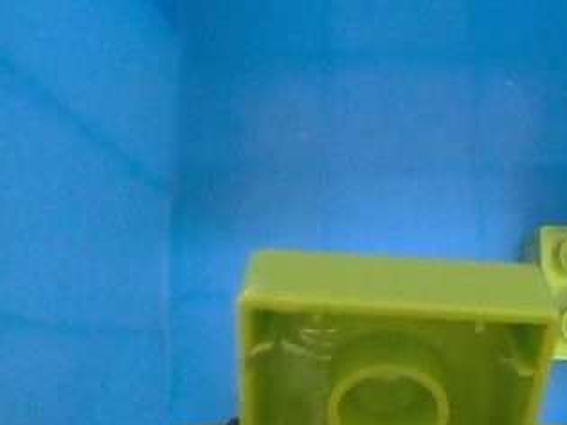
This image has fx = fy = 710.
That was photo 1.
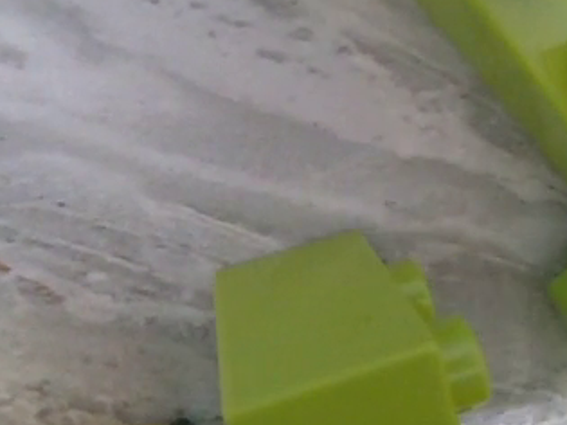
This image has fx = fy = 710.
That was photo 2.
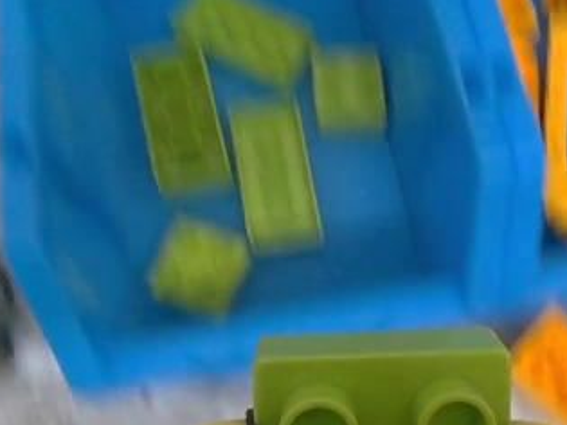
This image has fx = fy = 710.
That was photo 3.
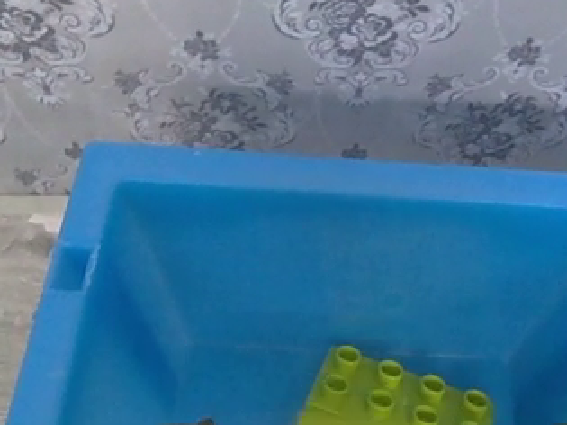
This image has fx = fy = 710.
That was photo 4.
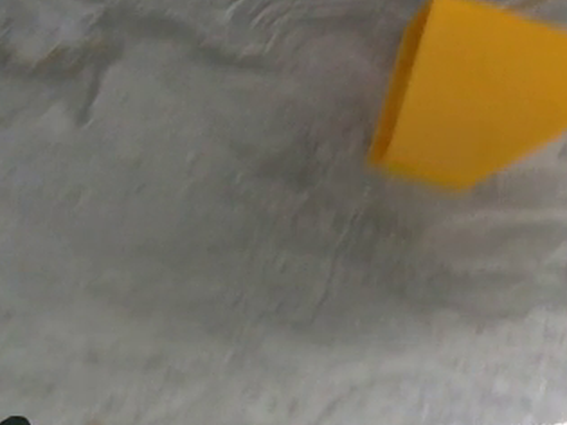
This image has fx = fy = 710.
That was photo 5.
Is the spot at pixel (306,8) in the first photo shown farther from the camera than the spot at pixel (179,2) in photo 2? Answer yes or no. Yes
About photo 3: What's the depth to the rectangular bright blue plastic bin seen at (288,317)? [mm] 253mm
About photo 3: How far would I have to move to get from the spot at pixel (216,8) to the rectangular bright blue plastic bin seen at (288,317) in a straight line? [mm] 169mm
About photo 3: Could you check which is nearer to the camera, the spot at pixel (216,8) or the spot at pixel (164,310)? The spot at pixel (164,310)
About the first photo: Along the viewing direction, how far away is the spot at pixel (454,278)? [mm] 75mm
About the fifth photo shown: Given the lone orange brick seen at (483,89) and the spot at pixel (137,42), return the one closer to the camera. The lone orange brick seen at (483,89)
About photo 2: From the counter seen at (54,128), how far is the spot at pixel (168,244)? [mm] 18mm
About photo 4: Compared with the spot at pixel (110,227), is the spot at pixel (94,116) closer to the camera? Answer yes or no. No
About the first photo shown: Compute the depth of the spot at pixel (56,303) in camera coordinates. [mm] 130mm
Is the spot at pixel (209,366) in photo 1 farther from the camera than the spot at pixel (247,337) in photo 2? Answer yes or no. Yes
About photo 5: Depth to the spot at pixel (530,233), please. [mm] 146mm
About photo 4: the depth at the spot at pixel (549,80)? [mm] 260mm
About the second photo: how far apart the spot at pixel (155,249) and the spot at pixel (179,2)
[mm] 29mm
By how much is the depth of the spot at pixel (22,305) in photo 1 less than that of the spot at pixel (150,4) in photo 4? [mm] 116mm
